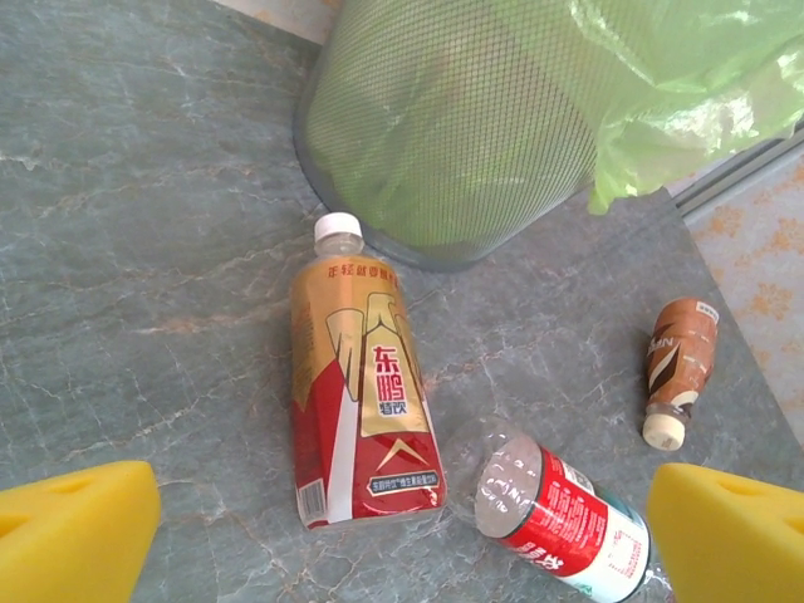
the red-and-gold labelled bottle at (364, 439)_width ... 67 mm
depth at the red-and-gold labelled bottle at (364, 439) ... 232 mm
